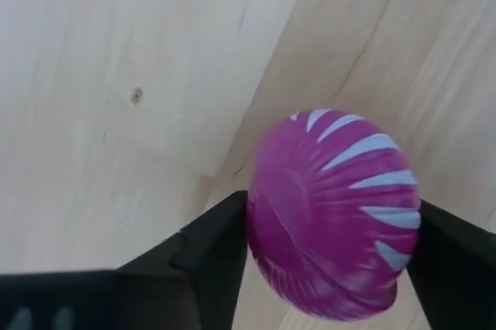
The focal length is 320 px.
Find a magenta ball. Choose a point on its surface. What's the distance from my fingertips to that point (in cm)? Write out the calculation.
Where the fingertips would meet: pixel (327, 209), depth ~ 11.0 cm
Magenta ball: pixel (332, 215), depth ~ 8.0 cm
Ahead = object depth - fingertip depth = 8.0 - 11.0 = -3.0 cm
Right of the fingertips ~ -0.1 cm
Down from the fingertips ~ -0.4 cm
Total distance = sqrt(ahead**2 + right**2 + down**2) = sqrt((-3.0)**2 + (-0.1)**2 + (-0.4)**2) = 3.0 cm
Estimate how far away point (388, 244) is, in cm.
7.9
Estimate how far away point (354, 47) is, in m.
0.109
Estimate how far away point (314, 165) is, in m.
0.085
